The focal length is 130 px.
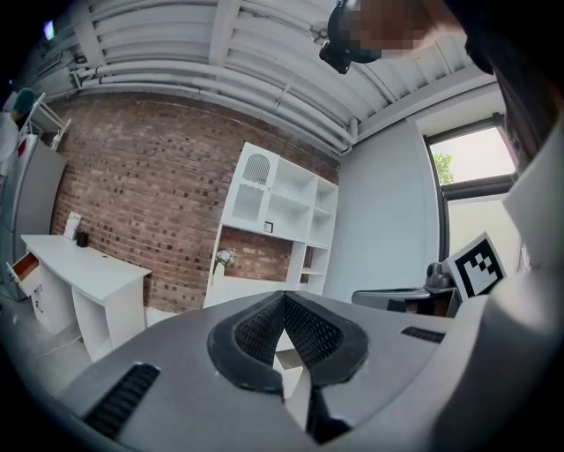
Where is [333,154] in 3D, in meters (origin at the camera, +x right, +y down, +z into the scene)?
(0.717, -1.004, 1.673)

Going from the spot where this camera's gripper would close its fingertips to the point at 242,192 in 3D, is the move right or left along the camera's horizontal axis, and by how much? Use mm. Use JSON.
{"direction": "left", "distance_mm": 284}

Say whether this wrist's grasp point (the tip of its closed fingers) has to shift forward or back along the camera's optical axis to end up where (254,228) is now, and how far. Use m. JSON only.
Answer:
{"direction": "forward", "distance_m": 0.785}

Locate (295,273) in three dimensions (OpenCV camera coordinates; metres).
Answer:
(0.113, 0.414, 1.110)

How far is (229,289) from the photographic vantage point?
37.47 inches

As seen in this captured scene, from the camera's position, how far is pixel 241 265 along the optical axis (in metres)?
1.140

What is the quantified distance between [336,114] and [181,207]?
6.566 ft

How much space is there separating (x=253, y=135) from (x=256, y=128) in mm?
109

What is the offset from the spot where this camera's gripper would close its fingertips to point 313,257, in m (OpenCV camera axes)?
(0.316, 0.283, 1.250)

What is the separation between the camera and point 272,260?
4.176ft

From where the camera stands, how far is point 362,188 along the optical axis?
53.61 inches

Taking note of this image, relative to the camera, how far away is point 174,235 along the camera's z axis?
2.980ft

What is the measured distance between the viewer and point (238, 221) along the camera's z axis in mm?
852

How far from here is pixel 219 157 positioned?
1085 mm

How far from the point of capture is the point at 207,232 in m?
1.031

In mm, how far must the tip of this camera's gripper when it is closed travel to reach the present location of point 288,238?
918

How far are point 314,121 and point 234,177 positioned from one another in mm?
1138

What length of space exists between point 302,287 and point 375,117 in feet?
6.831

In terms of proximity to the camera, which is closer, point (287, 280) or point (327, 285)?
point (287, 280)

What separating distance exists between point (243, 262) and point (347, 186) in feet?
4.941

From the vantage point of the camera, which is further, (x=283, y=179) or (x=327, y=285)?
(x=327, y=285)

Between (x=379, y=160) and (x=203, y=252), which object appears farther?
(x=379, y=160)

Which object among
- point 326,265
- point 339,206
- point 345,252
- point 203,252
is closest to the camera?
point 203,252

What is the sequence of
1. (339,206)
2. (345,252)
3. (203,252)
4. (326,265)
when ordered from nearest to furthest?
(203,252)
(326,265)
(345,252)
(339,206)

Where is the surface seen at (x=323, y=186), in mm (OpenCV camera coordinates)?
(424, -398, 1303)

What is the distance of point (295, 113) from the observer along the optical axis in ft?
3.642

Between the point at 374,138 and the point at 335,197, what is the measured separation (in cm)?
98.3
